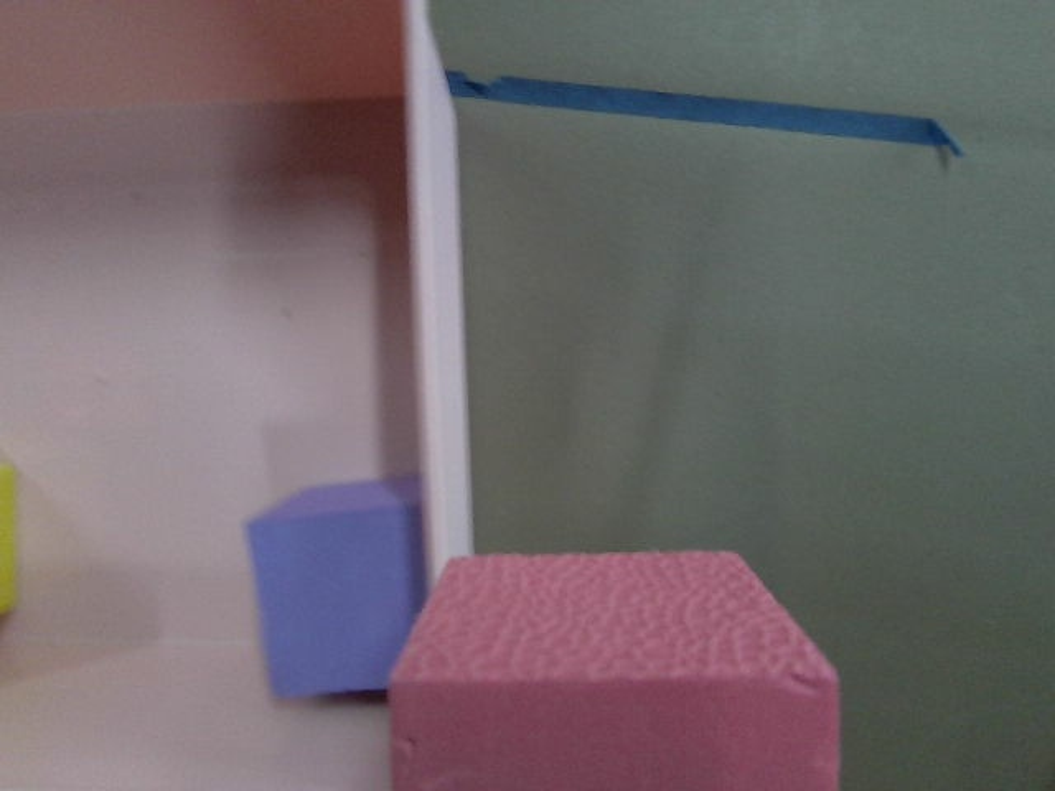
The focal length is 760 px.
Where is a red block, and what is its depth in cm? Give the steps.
Pixel: (647, 671)
Edge pixels: (394, 671), (834, 671)
Apparent size = 834 - 394 = 440 px
Physical size: about 4.7 cm
Distance from the camera = focal length * physical size / apparent size = 760 * 4.7 / 440 = 8.1 cm
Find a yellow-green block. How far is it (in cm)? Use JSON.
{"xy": [9, 561], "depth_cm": 32.6}
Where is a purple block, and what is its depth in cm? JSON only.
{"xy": [338, 564], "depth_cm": 25.5}
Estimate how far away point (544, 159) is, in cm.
30.3
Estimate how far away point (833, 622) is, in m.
0.304
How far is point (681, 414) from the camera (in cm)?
30.5
